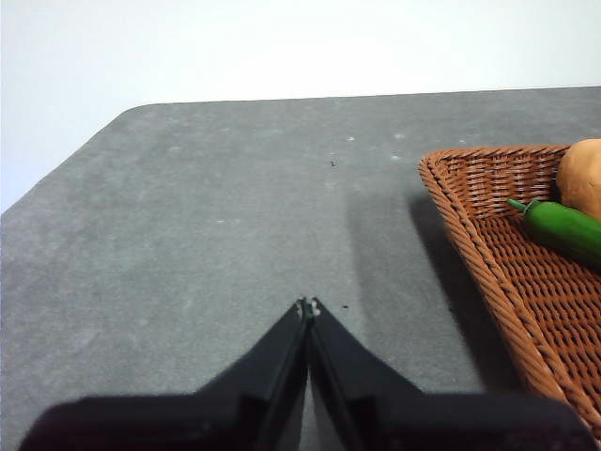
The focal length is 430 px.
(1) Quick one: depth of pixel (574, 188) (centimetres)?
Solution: 33.0 centimetres.
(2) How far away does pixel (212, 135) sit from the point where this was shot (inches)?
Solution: 23.8 inches.
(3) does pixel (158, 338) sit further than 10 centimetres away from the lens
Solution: Yes.
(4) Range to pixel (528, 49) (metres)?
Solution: 0.698 metres.
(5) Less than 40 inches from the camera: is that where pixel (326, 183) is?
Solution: Yes.
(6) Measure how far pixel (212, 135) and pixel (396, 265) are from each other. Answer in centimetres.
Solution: 37.0 centimetres.
